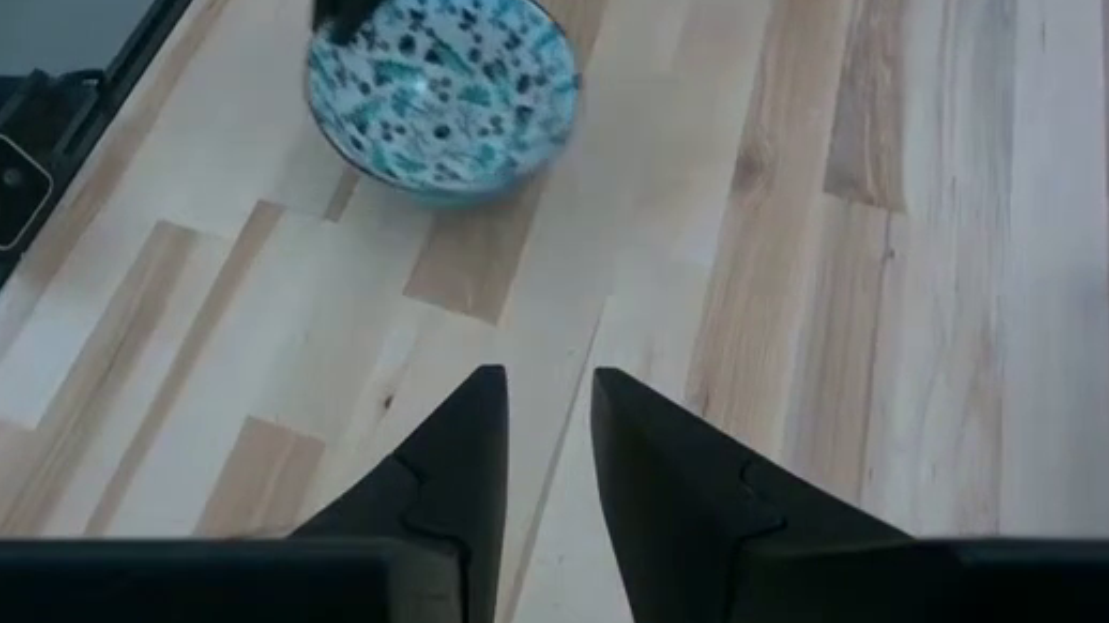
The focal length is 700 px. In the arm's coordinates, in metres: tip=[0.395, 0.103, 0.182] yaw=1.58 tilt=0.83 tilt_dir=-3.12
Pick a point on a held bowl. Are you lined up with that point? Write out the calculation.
Held bowl: at (442, 80)
Spot straight below the gripper: (514, 533)
Gap right in the picture ≈ -0.035 m
Gap up in the picture ≈ 0.210 m
Picture right, in the arm's axes = (cos(yaw), sin(yaw)) = (cos(1.58), sin(1.58)) = (-0.009, 1.000)
Picture up, in the arm's axes = (-sin(yaw), cos(yaw)) = (-1.000, -0.009)
Move = gap right × picture right + gap up × picture up = -0.035 × (-0.009, 1.000) + 0.210 × (-1.000, -0.009) = (-0.210, -0.037) m
New position = tip + move = (0.395, 0.103) + (-0.210, -0.037) = (0.185, 0.066) m
Length of the move = √((-0.210)² + (-0.037)²) = 0.213 m
Lined up (within 0.02 m)? 0.213 ≥ 0.02, so no
